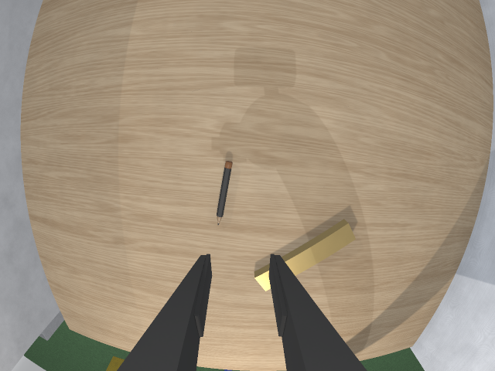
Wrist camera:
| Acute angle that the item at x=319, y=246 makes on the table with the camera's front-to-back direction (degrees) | 59 |
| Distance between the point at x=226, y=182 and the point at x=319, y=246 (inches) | 6.5 |
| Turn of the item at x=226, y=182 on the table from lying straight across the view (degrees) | 79 |
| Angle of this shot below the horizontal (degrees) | 76 |
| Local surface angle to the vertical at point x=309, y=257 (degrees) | 90 |
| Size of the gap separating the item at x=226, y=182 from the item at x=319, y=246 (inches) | 3.9 |
